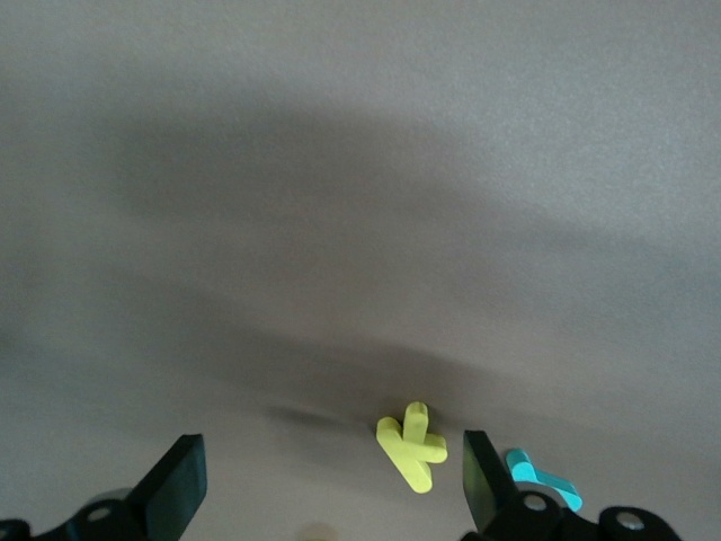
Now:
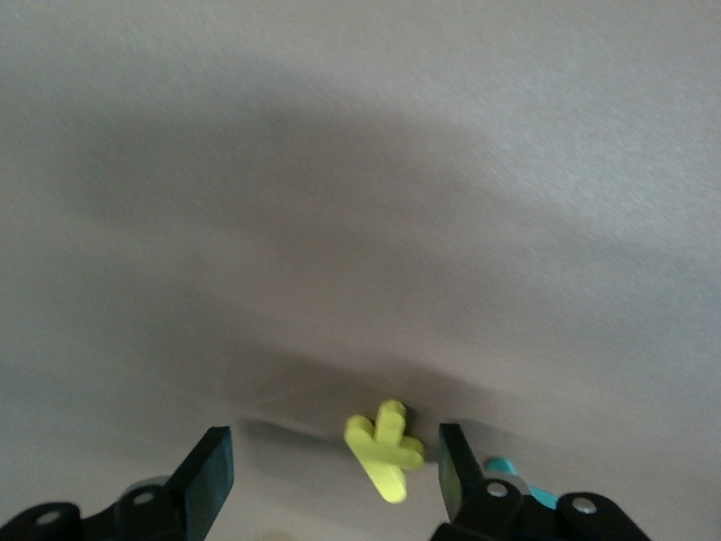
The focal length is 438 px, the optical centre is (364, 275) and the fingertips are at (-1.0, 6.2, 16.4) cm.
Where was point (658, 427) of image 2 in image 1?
[660, 416]
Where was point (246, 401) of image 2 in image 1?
[271, 391]
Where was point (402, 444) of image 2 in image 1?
[427, 440]
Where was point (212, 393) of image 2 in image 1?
[240, 382]
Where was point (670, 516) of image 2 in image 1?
[676, 496]
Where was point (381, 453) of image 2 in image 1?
[409, 449]
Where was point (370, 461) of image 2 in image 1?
[398, 456]
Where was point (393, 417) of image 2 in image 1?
[418, 417]
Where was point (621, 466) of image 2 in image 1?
[628, 451]
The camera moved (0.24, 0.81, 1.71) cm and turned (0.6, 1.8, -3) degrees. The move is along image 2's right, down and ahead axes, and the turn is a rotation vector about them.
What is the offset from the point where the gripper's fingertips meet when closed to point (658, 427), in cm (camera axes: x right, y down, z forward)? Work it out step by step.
Match in image 1: (660, 416)
Lens distortion: small
Corrected for the turn = (660, 416) rotated by (-0.6, -1.8, 3) degrees = (634, 433)
Disparity in x = 634 - 658 = -24 px
Pixels from centre = 634 - 364 = 270 px
Depth = (focal length * move right - pixels from centre * move ahead) / disparity = (438 * 0.24 - 270 * 1.71) / (-24) = (105.12 - 461.7) / (-24) = -356.58 / (-24) = 14.9 cm
Right of the camera = (x - centre x) * depth / focal length = (658 - 364) * 14.9 / 438 = 10.0 cm
Down from the camera = (y - centre y) * depth / focal length = (427 - 275) * 14.9 / 438 = 5.2 cm
Offset = (right, down, depth) - fingertips = (10.0, 5.2, 14.9) - (-1.0, 6.2, 16.4) = (11.0, -1.0, -1.5) cm
Between the fingers? no
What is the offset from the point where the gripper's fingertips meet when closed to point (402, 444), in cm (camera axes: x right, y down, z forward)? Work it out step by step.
Match in image 1: (427, 440)
Lens distortion: small
Corrected for the turn = (427, 440) rotated by (-0.6, -1.8, 3) degrees = (404, 447)
Disparity in y = 447 - 444 = 3 px, too small to triangulate
Estimated depth ≈ 14.9 cm
Right of the camera = (x - centre x) * depth / focal length = (402 - 364) * 14.9 / 438 = 1.3 cm
Down from the camera = (y - centre y) * depth / focal length = (444 - 275) * 14.9 / 438 = 5.7 cm
Offset = (right, down, depth) - fingertips = (1.3, 5.7, 14.9) - (-1.0, 6.2, 16.4) = (2.3, -0.5, -1.5) cm
Between the fingers? maybe
